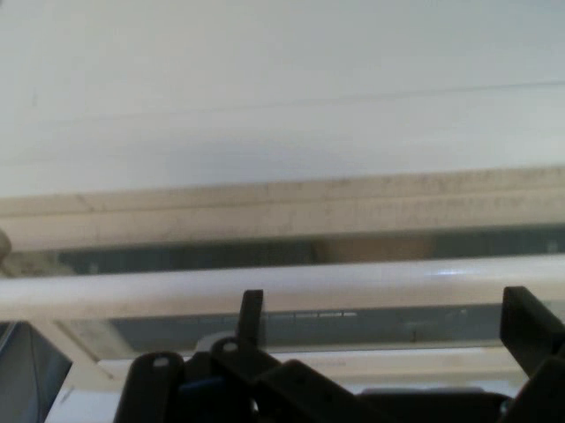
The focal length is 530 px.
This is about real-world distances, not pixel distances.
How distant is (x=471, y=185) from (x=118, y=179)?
0.650ft

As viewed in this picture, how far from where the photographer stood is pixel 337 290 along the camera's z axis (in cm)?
25.9

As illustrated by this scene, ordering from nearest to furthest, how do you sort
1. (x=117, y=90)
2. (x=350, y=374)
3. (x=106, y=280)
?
(x=106, y=280) < (x=117, y=90) < (x=350, y=374)

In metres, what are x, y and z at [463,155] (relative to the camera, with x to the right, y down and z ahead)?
(0.098, -0.030, 0.293)

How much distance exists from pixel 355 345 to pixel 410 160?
209 millimetres

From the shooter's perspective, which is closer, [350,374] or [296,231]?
[296,231]

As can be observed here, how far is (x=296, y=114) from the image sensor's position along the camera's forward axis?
0.321 m

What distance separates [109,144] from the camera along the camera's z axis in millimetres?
321

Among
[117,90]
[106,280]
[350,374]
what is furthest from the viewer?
[350,374]

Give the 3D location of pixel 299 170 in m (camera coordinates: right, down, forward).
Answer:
(0.009, -0.023, 0.299)

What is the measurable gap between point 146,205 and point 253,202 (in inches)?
2.46

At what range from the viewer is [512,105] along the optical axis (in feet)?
1.007

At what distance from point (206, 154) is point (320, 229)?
81mm

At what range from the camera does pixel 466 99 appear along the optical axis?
31.3 cm

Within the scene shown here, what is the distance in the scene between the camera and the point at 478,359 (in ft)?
1.443

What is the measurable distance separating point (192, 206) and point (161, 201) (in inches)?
0.72

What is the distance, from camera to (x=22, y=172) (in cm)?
31.6

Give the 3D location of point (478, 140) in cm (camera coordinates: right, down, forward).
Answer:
(10.8, -3.9, 29.7)

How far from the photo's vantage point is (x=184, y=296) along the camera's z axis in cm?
27.0

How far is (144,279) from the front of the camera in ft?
0.898

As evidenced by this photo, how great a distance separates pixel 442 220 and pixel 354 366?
194 mm

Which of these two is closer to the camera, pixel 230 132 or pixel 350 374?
pixel 230 132
